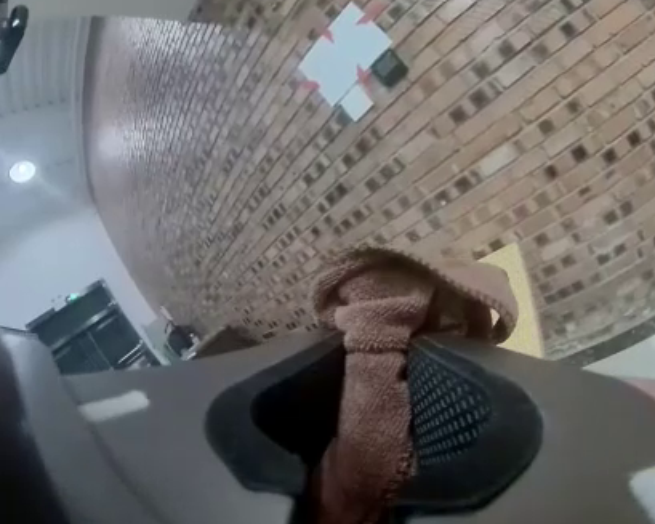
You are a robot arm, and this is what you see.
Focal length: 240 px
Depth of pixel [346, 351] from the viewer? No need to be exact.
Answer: 11 centimetres
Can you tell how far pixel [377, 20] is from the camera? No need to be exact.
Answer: 49 centimetres
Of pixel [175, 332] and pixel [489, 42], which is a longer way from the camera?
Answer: Pixel [175, 332]
